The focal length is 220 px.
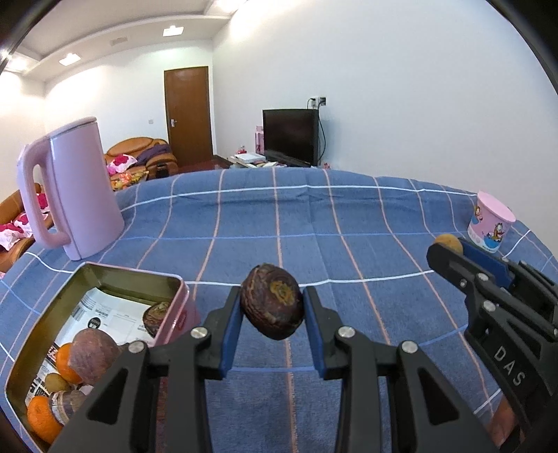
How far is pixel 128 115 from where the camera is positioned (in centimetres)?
271.4

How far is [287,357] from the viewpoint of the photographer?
5.79 inches

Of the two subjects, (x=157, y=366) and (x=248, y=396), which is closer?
(x=157, y=366)

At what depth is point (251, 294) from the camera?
0.10 metres

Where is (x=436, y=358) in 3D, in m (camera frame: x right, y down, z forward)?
(0.145, 0.106, 0.124)

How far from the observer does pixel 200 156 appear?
12.769 feet

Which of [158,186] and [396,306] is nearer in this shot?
[396,306]

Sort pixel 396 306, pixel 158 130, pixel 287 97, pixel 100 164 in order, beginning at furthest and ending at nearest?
pixel 158 130
pixel 287 97
pixel 100 164
pixel 396 306

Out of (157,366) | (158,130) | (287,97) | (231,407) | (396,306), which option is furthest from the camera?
(158,130)

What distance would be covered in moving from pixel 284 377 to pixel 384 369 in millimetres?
94

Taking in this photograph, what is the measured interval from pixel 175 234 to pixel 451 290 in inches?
15.21

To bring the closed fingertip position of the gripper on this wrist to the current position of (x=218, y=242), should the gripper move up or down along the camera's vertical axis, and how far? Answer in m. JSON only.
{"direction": "up", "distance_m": 0.029}

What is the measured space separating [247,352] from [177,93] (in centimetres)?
439.0

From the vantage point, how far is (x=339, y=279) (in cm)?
21.8

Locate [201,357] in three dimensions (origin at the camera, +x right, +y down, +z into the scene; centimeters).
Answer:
(-2.6, 4.4, 6.6)

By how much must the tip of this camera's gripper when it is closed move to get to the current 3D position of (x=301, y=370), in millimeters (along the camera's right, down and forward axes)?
(21, 65, 6)

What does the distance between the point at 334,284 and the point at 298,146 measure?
159.8cm

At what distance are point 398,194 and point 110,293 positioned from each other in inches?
17.93

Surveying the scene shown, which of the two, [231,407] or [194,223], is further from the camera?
[194,223]

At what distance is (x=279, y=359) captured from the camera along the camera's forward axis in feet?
0.48

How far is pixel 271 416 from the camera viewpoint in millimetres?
106

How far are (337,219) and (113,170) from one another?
10.894 ft

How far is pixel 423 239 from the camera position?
0.28 m

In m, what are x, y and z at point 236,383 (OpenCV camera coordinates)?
(-0.026, 0.106, 0.129)

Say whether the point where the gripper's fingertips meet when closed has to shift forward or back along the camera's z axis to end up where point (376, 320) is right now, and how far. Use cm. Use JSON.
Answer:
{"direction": "forward", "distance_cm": 4.1}

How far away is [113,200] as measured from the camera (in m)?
0.29

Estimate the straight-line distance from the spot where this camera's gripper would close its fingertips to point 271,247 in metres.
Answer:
0.14
